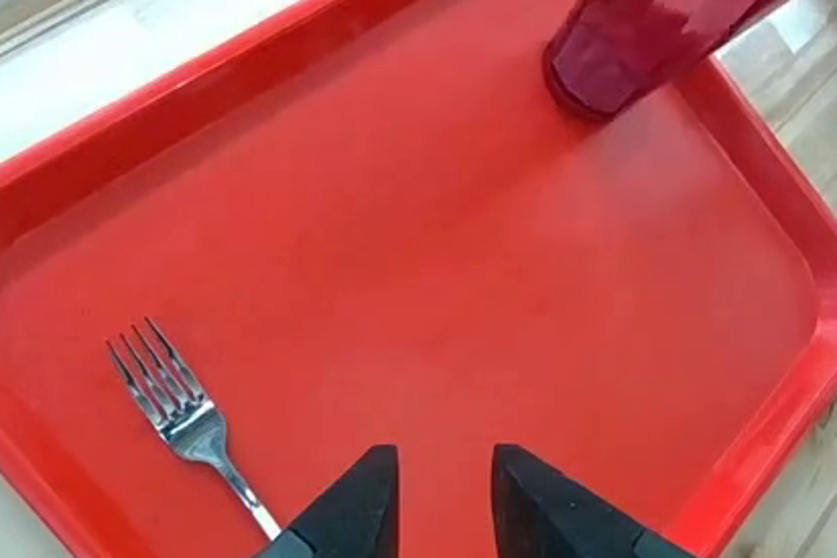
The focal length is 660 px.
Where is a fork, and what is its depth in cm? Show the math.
Position in the image: (169, 394)
Edges: (175, 451), (222, 418)
Size in pixels = √((222 − 175)² + (451 − 418)²) = 57 px
True size ≈ 2.4 cm
Depth = focal length × true size / size in pixels = 660 × 2.4 / 57 = 27.8 cm
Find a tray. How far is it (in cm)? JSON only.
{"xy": [443, 268], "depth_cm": 34.3}
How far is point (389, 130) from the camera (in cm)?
34.7
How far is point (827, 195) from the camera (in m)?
0.46
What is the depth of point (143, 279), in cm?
29.2
